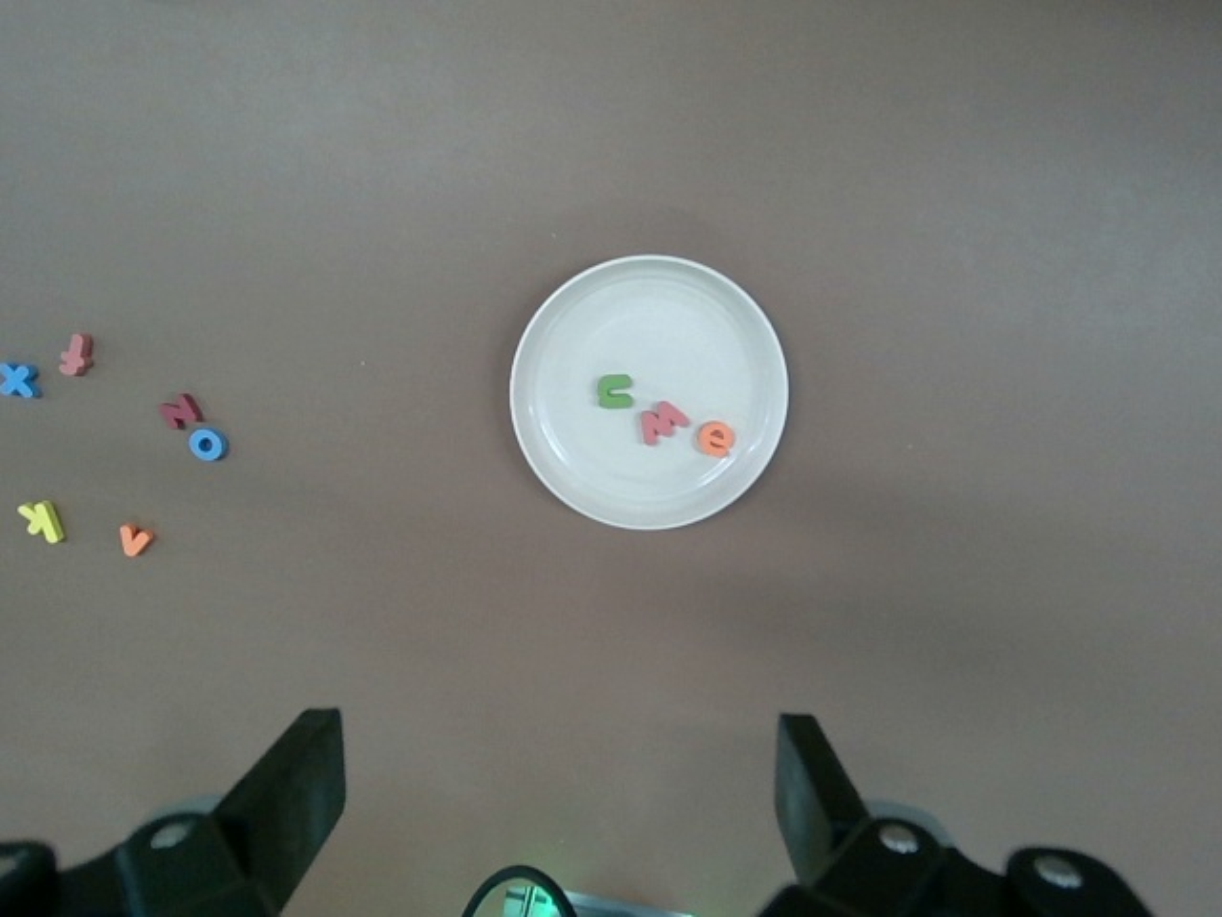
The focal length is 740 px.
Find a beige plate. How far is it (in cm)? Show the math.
Position in the image: (552, 449)
Edge pixels: (510, 393), (789, 393)
Apparent size = 789 - 510 = 279 px
Real size ≈ 19.9 cm
Depth = focal length * real size / apparent size = 740 * 19.9 / 279 = 52.8 cm
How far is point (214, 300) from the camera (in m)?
0.544
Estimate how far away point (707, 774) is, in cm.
63.4
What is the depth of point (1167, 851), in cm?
63.7
